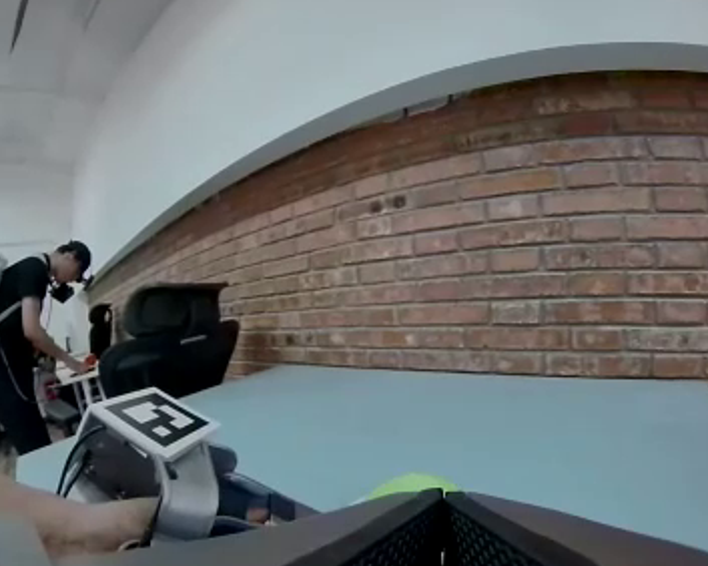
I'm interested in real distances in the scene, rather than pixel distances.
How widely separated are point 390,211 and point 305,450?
23.16 inches

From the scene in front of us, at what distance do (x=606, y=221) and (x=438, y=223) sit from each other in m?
0.37

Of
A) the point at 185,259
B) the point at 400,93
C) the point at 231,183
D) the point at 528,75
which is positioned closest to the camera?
the point at 528,75

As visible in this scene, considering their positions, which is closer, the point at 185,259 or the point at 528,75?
the point at 528,75

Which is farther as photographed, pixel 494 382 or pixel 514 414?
pixel 494 382

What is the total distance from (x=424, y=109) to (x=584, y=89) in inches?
14.92

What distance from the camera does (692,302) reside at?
1.150 feet

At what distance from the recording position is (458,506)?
0.08 m

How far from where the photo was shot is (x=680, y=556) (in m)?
0.02

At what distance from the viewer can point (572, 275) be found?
20.12 inches

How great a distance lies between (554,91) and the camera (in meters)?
0.53

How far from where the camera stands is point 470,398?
0.51 m

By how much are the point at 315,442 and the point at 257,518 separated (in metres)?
0.29

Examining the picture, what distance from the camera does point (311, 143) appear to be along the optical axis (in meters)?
0.89

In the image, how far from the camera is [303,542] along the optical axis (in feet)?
0.21

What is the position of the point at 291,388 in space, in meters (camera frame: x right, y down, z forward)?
(-0.163, 0.256, 0.743)

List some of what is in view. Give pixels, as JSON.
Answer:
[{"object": "standing person", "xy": [19, 336]}]

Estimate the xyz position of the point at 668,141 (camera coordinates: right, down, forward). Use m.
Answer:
(0.591, -0.330, 0.384)
